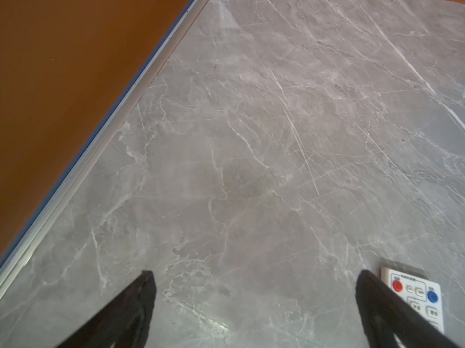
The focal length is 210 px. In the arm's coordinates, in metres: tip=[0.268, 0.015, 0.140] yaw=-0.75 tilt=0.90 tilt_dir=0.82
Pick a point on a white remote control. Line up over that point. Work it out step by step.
White remote control: at (419, 292)
Going straight down, the gripper lands at: (254, 274)
Offset right in the picture ~ 0.152 m
Offset up in the picture ~ -0.015 m
Picture right, in the arm's axes = (cos(yaw), sin(yaw)) = (cos(-0.75), sin(-0.75)) = (0.732, -0.682)
Picture up, in the arm's axes = (-sin(yaw), cos(yaw)) = (0.682, 0.732)
Move = offset right * picture right + offset up * picture up = 0.152 * (0.732, -0.682) + (-0.015) * (0.682, 0.732) = (0.101, -0.115) m
Target = tip + move = (0.268, 0.015) + (0.101, -0.115) = (0.369, -0.100) m
Length of the move = sqrt(0.101**2 + (-0.115)**2) = 0.153 m
Lined up before moving (within 0.02 m)? 0.153 >= 0.02, so no
